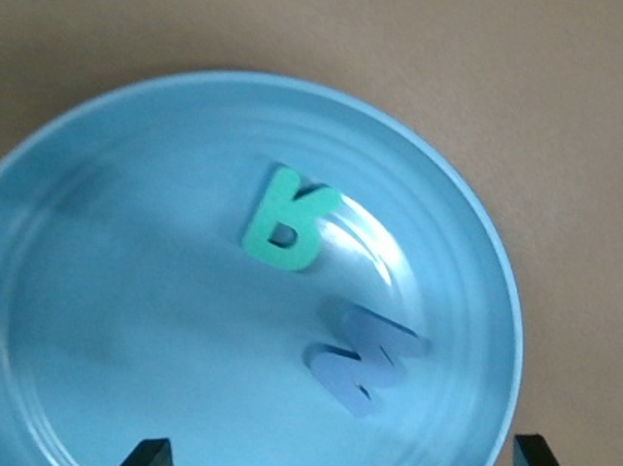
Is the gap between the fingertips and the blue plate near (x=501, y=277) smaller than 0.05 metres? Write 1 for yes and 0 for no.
0

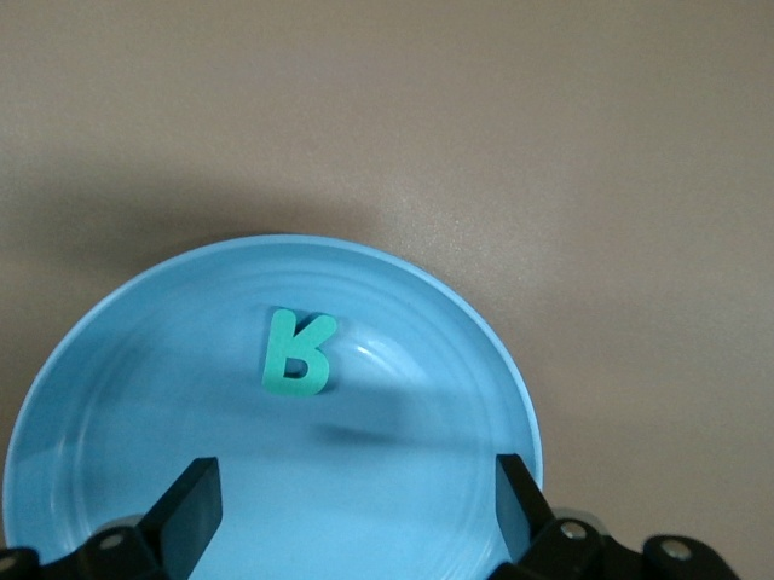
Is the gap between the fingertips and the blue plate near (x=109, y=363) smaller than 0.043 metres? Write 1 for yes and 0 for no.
0

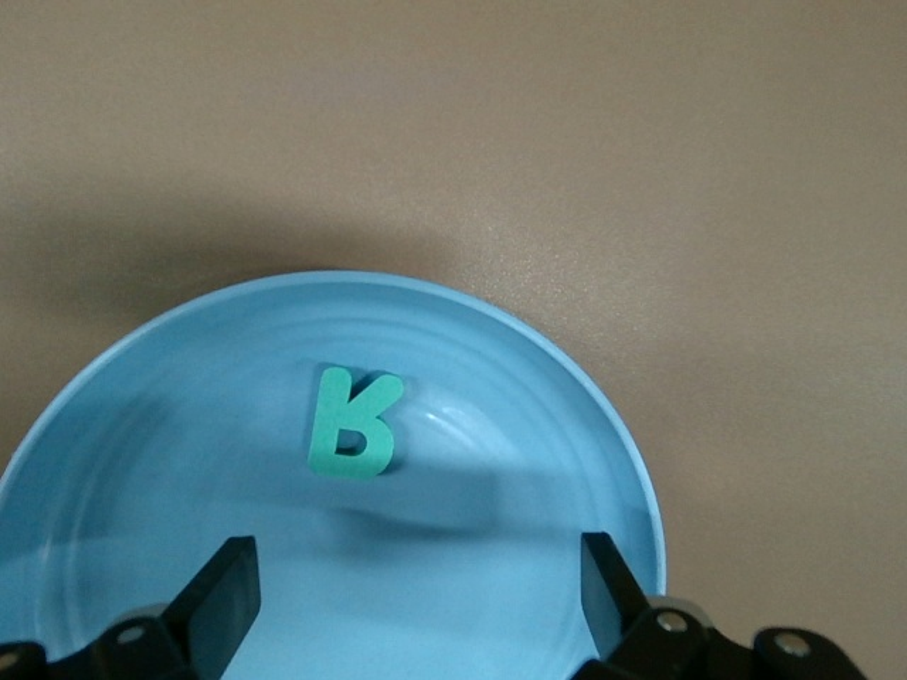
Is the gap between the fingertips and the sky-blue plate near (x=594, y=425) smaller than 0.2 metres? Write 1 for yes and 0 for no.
1

